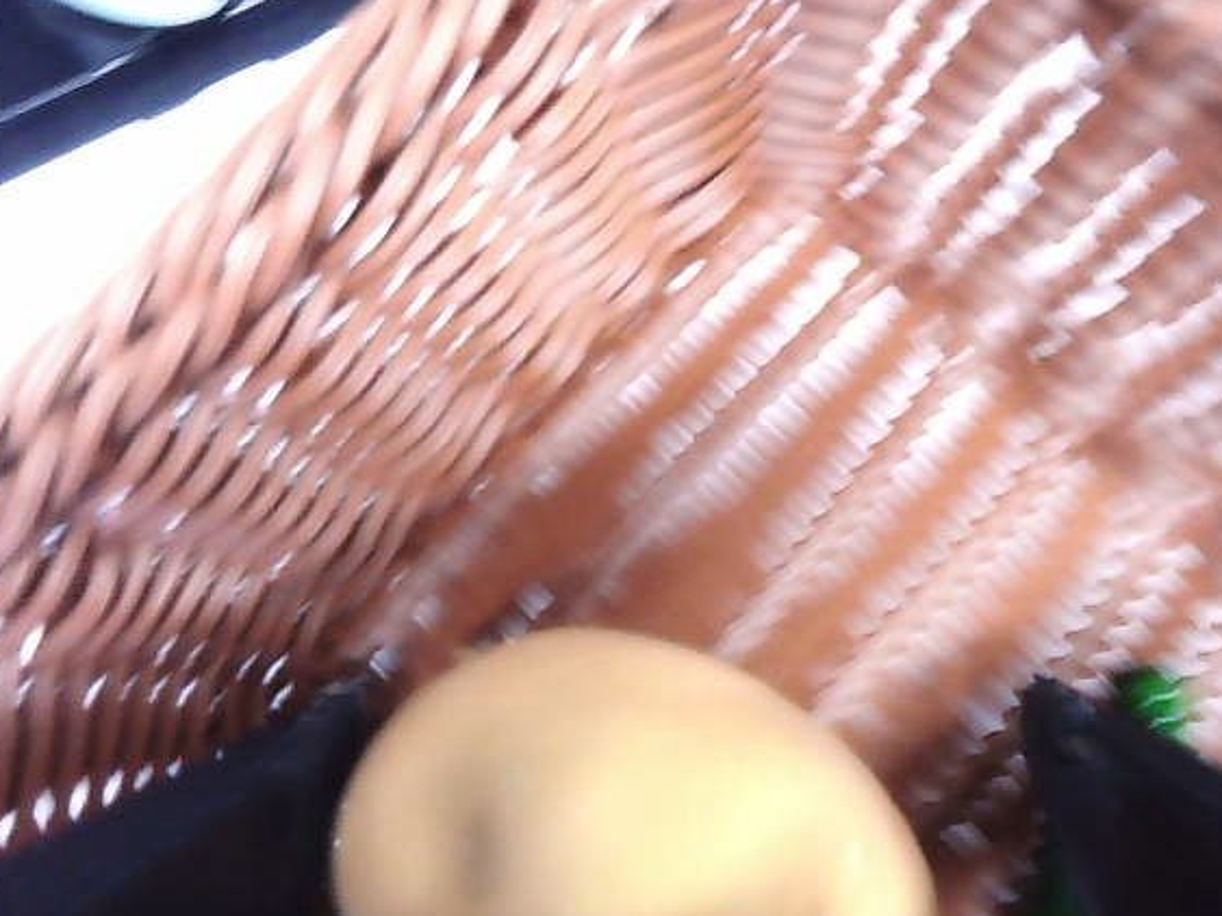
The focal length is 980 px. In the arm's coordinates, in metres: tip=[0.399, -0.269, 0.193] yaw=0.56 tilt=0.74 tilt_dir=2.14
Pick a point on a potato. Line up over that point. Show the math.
Potato: at (639, 849)
Where the gripper would land: (695, 712)
Gap right in the picture ~ -0.006 m
Gap up in the picture ~ -0.019 m
Picture right, in the arm's axes = (cos(yaw), sin(yaw)) = (cos(0.56), sin(0.56)) = (0.847, 0.531)
Picture up, in the arm's axes = (-sin(yaw), cos(yaw)) = (-0.531, 0.847)
Move = gap right * picture right + gap up * picture up = -0.006 * (0.847, 0.531) + (-0.019) * (-0.531, 0.847) = (0.005, -0.019) m
Goal = tip + move = (0.399, -0.269) + (0.005, -0.019) = (0.404, -0.288) m
Distance to move = sqrt(0.005**2 + (-0.019)**2) = 0.01965 m
Already lined up (within 0.02 m)? 0.01965 < 0.02, so yes
